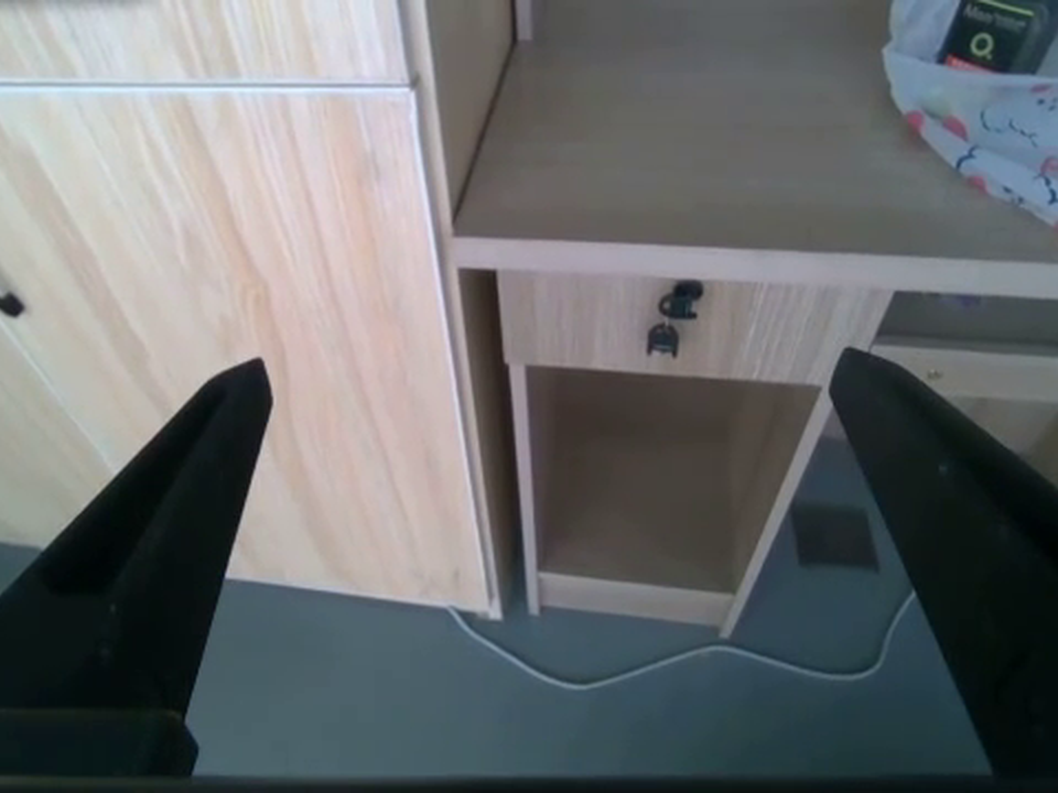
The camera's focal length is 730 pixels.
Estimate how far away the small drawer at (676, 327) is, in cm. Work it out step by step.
Real span ≈ 27.0 cm
Opposite edges: (503, 319), (871, 338)
Span in pixels = sqrt((871 - 503)^2 + (338 - 319)^2) = 368 px
Distance = focal length * real span / span in pixels = 730 * 27.0 / 368 = 53.6 cm
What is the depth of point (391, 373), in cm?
61.2
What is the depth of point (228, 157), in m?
0.476
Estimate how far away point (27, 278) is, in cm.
59.3
